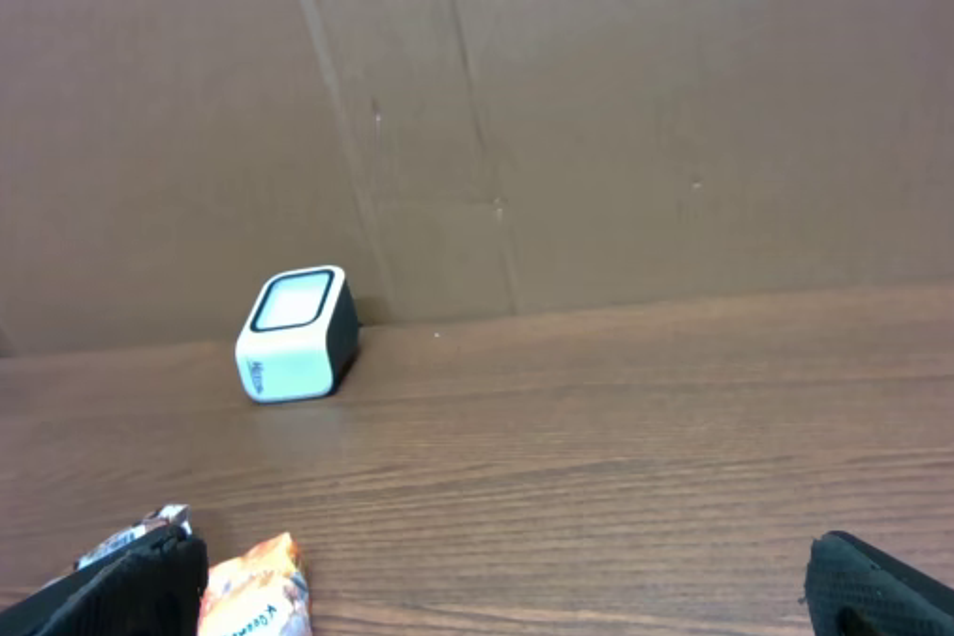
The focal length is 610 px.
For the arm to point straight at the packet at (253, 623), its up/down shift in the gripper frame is 18 cm down.
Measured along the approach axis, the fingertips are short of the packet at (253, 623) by 14 cm.
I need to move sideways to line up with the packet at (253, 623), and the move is 13 cm to the left.
